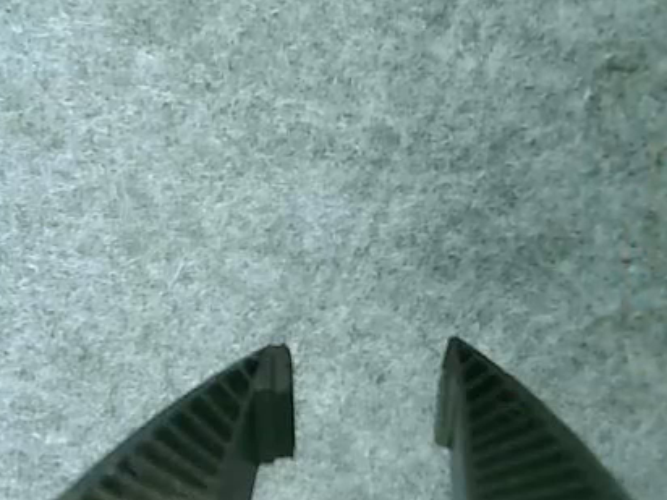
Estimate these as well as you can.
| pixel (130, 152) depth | 7.0 inches. |
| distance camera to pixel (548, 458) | 3.7 inches. |
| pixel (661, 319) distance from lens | 7.1 inches. |
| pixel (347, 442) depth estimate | 7.4 inches. |
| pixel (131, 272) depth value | 7.2 inches. |
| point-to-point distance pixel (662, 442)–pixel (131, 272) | 5.6 inches. |
